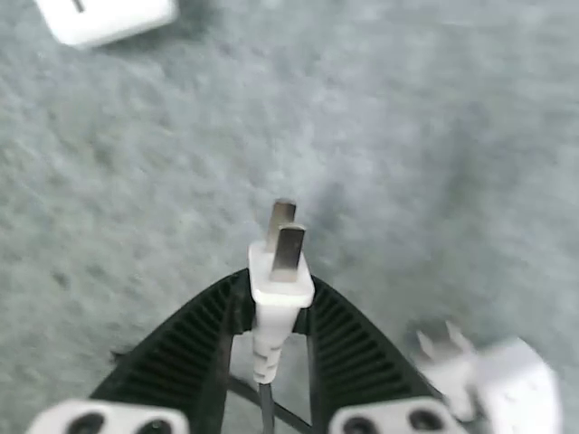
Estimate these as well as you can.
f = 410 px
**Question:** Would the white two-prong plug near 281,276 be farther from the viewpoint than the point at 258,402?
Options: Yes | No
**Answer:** No

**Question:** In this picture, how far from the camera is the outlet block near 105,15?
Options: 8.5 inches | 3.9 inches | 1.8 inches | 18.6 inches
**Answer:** 3.9 inches

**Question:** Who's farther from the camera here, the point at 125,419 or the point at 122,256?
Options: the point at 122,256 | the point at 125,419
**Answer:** the point at 122,256

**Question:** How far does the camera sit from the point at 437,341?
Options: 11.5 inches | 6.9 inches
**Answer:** 6.9 inches

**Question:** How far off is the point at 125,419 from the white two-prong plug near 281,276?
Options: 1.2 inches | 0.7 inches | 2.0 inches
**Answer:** 2.0 inches

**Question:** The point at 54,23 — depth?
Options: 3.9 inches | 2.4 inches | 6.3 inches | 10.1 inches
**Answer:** 3.9 inches

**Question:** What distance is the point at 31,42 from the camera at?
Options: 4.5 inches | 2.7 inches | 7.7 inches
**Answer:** 4.5 inches

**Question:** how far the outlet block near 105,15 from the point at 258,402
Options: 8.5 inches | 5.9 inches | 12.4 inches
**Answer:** 5.9 inches

